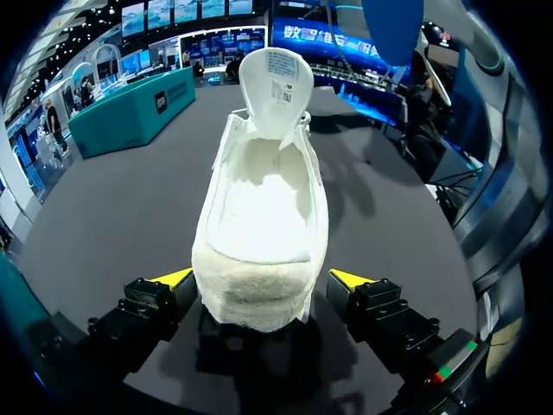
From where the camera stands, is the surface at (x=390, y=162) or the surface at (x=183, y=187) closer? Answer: surface at (x=183, y=187)
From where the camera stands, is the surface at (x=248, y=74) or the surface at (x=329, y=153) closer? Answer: surface at (x=248, y=74)
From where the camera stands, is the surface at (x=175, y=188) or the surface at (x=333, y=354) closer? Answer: surface at (x=333, y=354)
